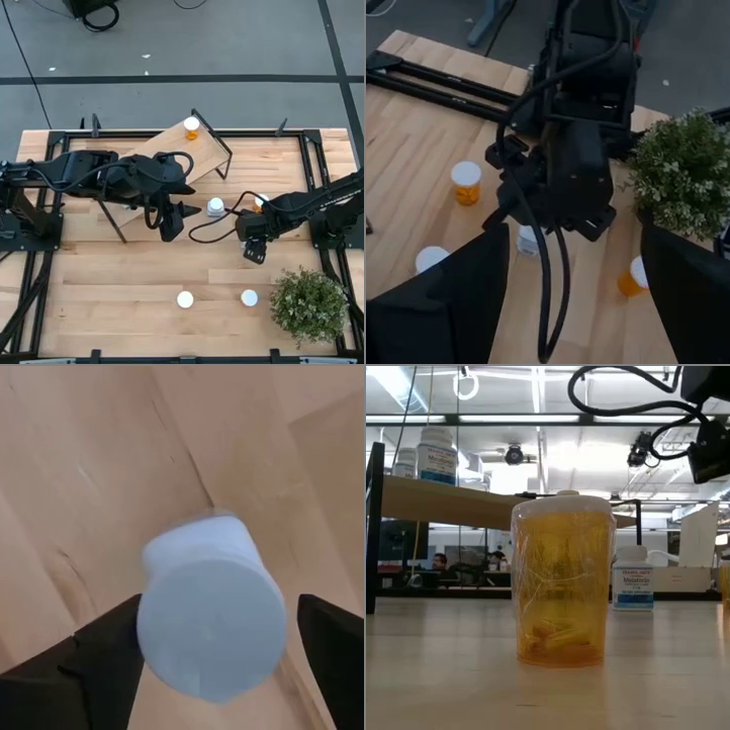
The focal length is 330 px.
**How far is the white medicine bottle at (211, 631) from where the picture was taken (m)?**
0.080

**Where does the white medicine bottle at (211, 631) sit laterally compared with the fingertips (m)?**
left by 0.007

